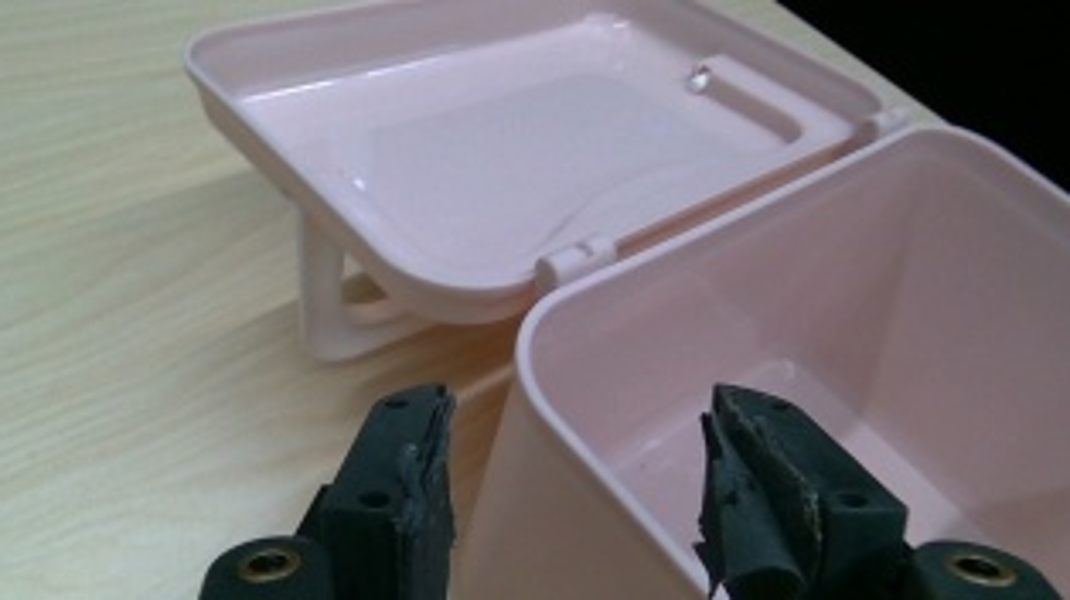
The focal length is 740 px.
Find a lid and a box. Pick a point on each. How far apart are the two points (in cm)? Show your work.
Lid: pixel (499, 138), depth ≈ 26.6 cm
Box: pixel (826, 257), depth ≈ 28.1 cm
Difference across the image ≈ 13.0 cm
Depth difference = 28.1 - 26.6 = 1.5 cm
Straight-line distance = √(difference across the image² + depth difference²) = √(13.0² + 1.5²) = 13.1 cm
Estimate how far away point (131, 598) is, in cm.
23.5
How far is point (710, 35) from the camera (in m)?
0.316
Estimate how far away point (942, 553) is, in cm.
7.1
